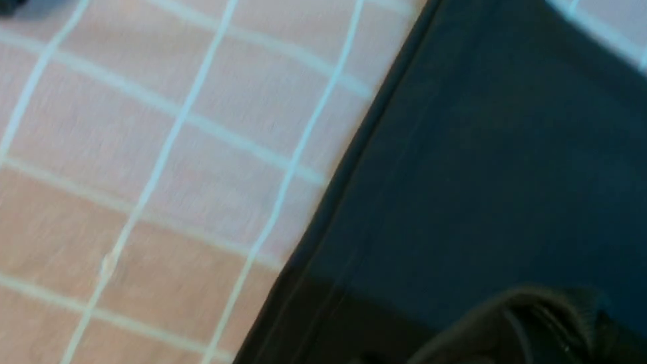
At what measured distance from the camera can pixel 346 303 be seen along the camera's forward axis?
24.6 centimetres

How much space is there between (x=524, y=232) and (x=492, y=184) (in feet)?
0.086

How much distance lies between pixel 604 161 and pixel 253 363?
0.189m

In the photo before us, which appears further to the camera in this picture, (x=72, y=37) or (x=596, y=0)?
(x=596, y=0)

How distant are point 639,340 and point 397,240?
152 mm

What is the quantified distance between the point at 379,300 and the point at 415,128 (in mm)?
74

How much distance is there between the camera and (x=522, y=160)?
0.893 feet

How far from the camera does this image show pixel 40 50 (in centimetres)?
20.7

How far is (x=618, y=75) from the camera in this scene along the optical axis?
11.49 inches

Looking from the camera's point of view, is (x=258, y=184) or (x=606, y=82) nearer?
(x=258, y=184)

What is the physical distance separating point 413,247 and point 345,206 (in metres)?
0.035

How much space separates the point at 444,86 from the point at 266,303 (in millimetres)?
119

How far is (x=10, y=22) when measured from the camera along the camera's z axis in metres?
0.207

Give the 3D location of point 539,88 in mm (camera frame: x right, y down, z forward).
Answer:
(99, -42, 277)

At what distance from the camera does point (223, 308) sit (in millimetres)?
236

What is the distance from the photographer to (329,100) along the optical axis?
247 mm

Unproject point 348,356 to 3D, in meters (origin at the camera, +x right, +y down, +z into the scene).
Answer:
(0.010, 0.072, 0.247)

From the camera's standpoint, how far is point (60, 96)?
20.8 centimetres

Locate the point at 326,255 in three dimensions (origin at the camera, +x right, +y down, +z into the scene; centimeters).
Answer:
(0.1, 3.0, 24.1)

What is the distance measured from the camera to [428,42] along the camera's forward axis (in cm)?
25.9

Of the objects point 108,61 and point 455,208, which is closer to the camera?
point 108,61
